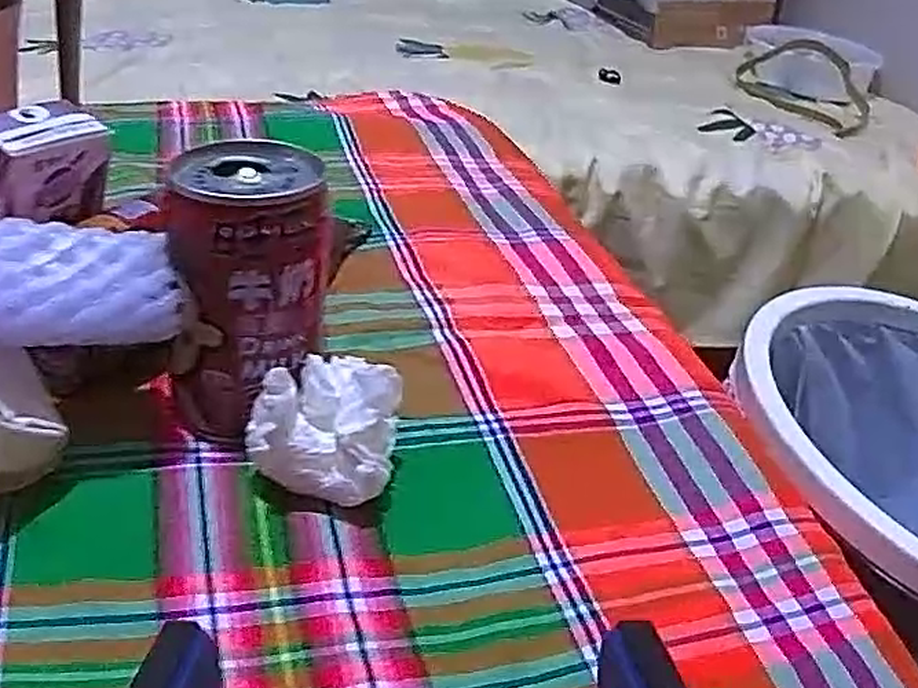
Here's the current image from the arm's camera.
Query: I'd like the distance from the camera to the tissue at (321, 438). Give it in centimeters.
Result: 23.7 cm
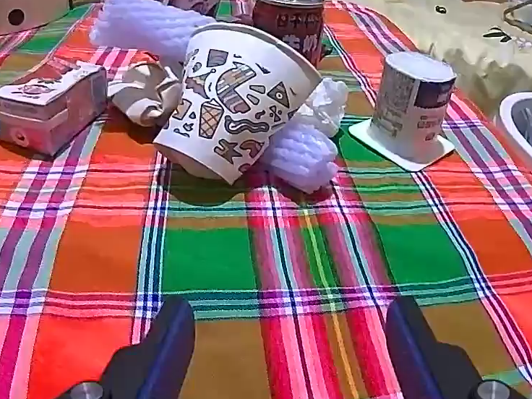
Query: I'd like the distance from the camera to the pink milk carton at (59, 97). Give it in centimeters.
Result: 24.2 cm
